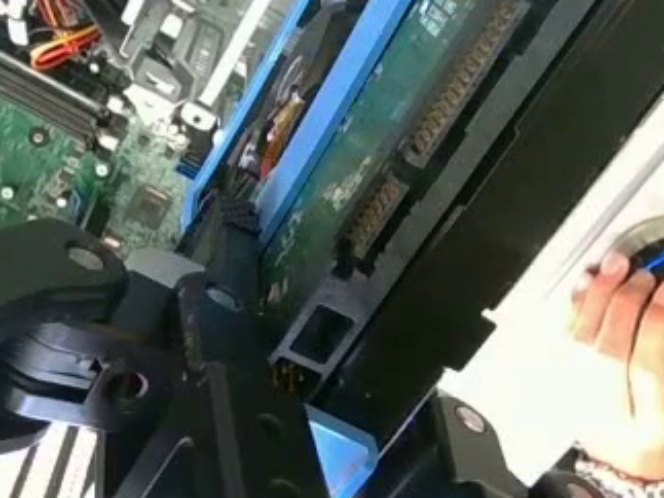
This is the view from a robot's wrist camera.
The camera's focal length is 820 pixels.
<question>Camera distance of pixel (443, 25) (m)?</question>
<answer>0.124 metres</answer>
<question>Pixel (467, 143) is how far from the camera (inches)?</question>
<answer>4.6 inches</answer>
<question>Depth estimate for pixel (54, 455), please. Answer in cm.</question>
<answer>48.7 centimetres</answer>
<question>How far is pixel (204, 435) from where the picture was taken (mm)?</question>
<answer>85 millimetres</answer>
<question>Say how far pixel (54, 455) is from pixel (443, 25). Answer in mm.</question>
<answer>439 millimetres</answer>
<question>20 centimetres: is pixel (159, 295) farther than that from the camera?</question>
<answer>nope</answer>
